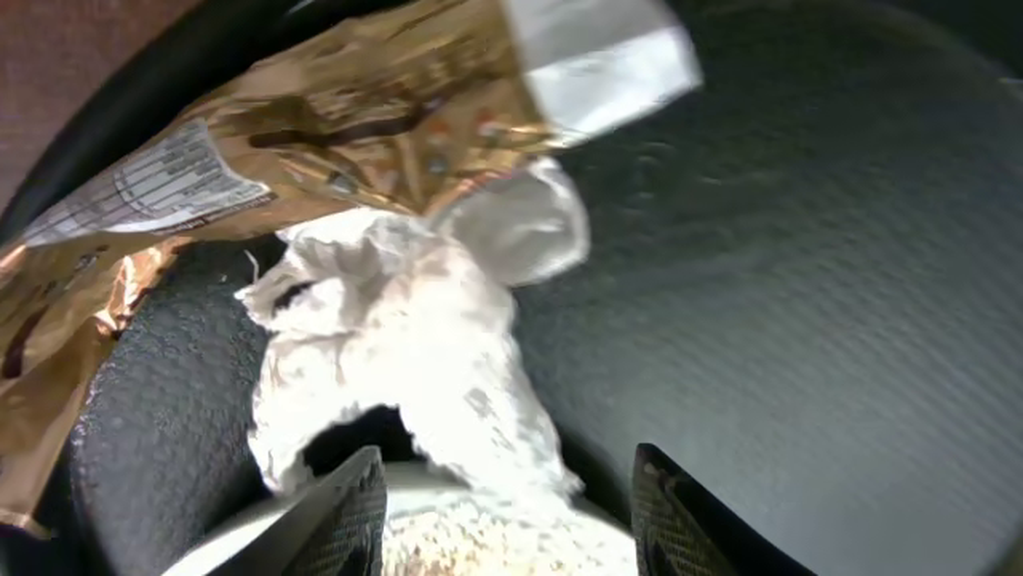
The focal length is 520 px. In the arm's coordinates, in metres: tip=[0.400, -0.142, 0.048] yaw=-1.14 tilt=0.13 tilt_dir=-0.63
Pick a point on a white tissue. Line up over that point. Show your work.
White tissue: pixel (392, 338)
Going straight down, the gripper lands at: (496, 388)
Gap right in the image ≈ -0.023 m
Gap up in the image ≈ 0.012 m
Image right, in the arm's axes = (cos(yaw), sin(yaw)) = (cos(-1.14), sin(-1.14)) = (0.418, -0.909)
Image up, in the arm's axes = (-sin(yaw), cos(yaw)) = (0.909, 0.418)
Move = gap right * image right + gap up * image up = -0.023 * (0.418, -0.909) + 0.012 * (0.909, 0.418) = (0.001, 0.026) m
Goal = tip + move = (0.400, -0.142) + (0.001, 0.026) = (0.401, -0.116) m
Length of the move = sqrt(0.001^2 + 0.026^2) = 0.026 m
Lined up already (within 0.02 m)? 0.026 >= 0.02, so no
